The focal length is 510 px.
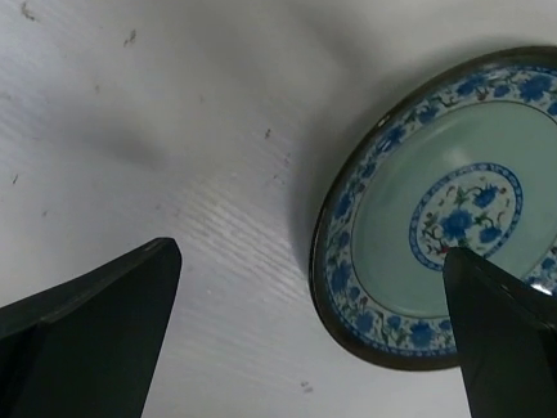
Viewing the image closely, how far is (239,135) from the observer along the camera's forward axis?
169 millimetres

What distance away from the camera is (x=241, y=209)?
184 millimetres

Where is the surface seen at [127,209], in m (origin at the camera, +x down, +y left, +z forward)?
(0.000, 0.050, 0.175)

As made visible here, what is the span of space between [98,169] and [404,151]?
10.4cm

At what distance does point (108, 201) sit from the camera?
0.172 m

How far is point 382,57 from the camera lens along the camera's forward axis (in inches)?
6.48

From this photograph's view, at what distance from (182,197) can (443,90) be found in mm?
95

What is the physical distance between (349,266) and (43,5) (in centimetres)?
13.5

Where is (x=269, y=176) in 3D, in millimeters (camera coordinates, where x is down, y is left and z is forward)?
(-11, 3, 179)

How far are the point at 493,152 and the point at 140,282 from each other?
0.140 m

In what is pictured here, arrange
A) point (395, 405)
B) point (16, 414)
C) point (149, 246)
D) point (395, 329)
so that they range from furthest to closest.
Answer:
point (395, 405) → point (395, 329) → point (149, 246) → point (16, 414)

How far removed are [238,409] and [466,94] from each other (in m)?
0.171

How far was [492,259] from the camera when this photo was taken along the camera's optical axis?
0.221m

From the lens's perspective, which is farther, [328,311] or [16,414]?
[328,311]

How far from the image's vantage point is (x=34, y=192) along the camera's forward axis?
0.542 feet

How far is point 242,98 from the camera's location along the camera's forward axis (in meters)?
0.163

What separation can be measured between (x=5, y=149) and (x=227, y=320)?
0.101 meters

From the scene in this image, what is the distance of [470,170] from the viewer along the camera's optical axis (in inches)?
7.60

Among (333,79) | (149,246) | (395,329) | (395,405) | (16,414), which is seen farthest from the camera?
(395,405)

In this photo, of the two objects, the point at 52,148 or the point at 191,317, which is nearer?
the point at 52,148

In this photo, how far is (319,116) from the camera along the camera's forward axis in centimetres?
17.1

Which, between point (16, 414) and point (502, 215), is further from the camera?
point (502, 215)

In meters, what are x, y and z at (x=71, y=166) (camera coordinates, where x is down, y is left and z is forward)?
(-0.013, 0.064, 0.163)
